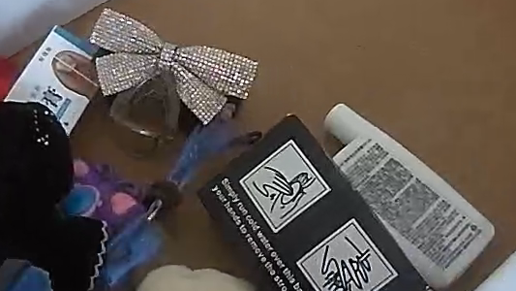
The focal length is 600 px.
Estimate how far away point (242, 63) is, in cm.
34.1
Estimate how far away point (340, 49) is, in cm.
36.0
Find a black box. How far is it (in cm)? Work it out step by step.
Location: (343, 279)
Edge pixels: (264, 275), (364, 201)
Span in pixels = sqrt((364 - 264)^2 + (275 - 201)^2) = 124 px
Actual span: about 5.4 cm
Depth = focal length * actual span / span in pixels = 600 * 5.4 / 124 = 26.1 cm
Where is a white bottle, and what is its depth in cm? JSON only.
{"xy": [429, 218], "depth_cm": 28.0}
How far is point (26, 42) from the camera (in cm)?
36.7
